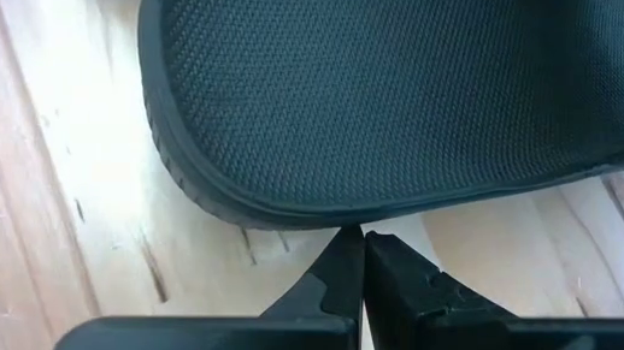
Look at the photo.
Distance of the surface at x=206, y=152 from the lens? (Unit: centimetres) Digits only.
10.0
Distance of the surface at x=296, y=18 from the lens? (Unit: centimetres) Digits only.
11.3
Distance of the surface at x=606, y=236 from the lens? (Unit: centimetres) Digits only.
14.0
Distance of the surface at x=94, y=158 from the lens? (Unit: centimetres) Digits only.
11.2
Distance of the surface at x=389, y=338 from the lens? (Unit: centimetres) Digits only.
7.6
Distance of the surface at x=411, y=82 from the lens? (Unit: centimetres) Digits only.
11.8
